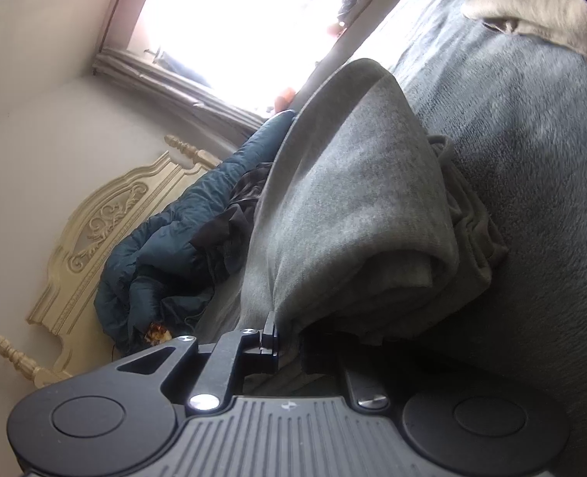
- From the camera, how far is point (389, 350)?
- 8cm.
- From the camera, how far is point (82, 243)?
- 117cm.
- What's the spatial distance between point (99, 160) and point (389, 350)?
- 205cm.
- What's the z-distance of point (346, 90) from the camera?
- 16cm.
- How much more distant from the viewpoint is point (229, 78) than point (99, 160)?
- 79cm.
